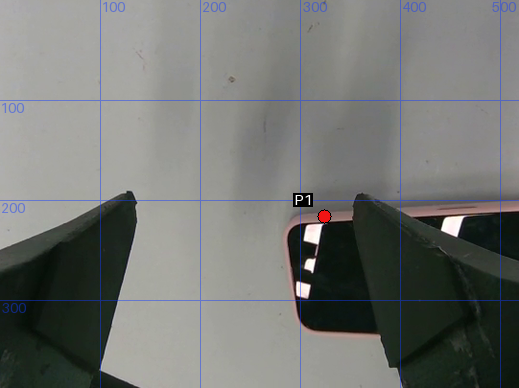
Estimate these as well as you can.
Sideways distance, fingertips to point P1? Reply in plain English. I need to move sideways to line up with point P1, and the move is 4.8 centimeters to the right.
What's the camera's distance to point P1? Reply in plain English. Looking through the camera, point P1 is about 22.7 centimeters away.
